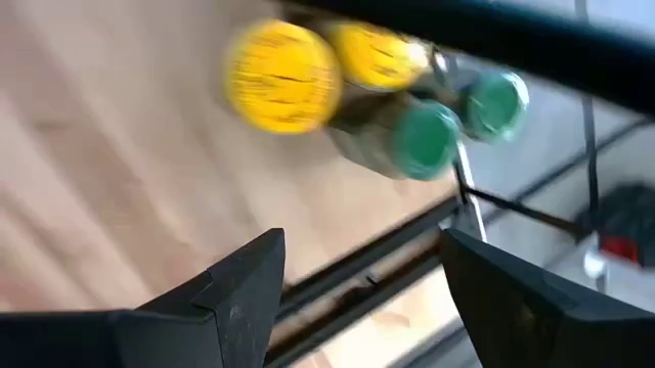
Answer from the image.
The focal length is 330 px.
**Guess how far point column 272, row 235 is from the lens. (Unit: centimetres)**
~9.9 centimetres.

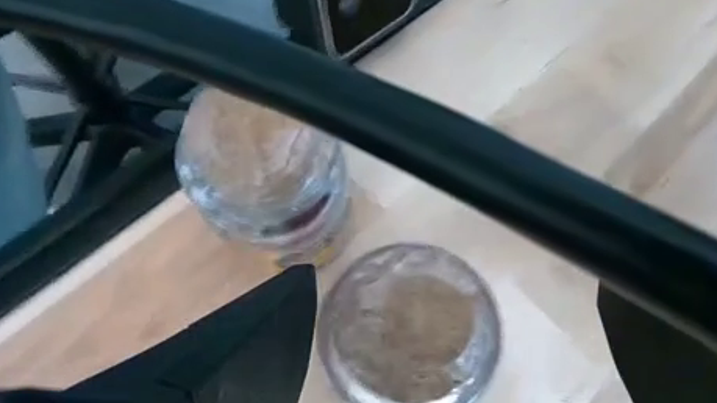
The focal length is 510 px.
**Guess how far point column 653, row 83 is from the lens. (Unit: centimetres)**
~19.1 centimetres.

